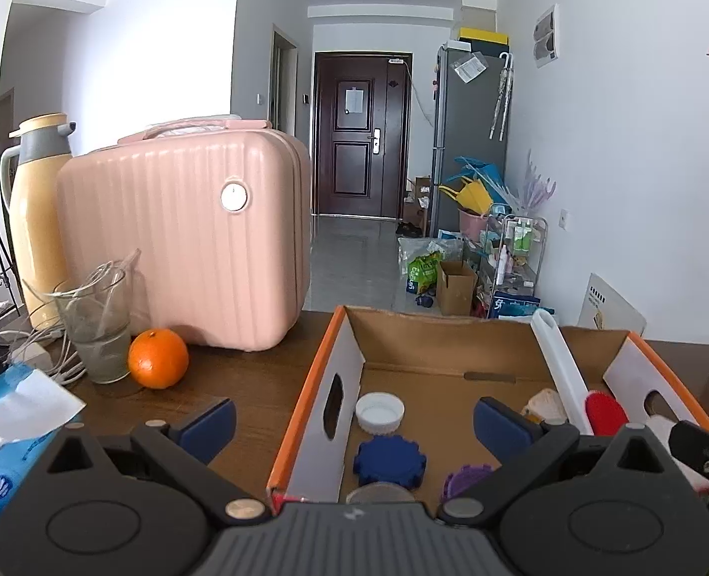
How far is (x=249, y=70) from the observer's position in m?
2.47

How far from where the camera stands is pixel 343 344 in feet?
1.10

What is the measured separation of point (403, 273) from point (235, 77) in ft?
6.18

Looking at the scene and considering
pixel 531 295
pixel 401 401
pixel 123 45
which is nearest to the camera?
pixel 401 401

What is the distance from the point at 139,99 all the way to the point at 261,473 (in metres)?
3.06

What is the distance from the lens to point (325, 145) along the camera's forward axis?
14.586 ft

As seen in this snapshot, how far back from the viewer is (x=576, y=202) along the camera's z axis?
1.45 m

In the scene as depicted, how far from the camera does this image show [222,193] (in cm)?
32.2

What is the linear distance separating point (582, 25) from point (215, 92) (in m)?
2.29

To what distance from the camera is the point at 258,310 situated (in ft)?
1.21

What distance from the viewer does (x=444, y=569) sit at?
42 millimetres

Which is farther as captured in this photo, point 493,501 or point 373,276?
point 373,276

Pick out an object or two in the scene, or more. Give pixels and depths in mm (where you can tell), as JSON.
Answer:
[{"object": "tissue pack", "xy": [13, 425]}, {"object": "open cardboard box", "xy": [453, 354], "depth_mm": 370}, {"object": "yellow thermos", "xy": [40, 215], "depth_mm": 362}, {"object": "white cap", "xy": [380, 411], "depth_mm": 301}, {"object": "glass", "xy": [95, 325]}, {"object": "pink suitcase", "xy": [183, 245], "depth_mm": 345}]

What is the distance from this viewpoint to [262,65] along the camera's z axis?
8.825ft

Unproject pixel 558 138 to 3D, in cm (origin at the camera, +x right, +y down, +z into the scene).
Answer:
(105.5, -79.5, 162.8)

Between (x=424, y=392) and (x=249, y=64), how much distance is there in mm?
2919

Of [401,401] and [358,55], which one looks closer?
[401,401]

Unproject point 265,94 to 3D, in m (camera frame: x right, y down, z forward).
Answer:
(-0.775, -1.705, 2.908)
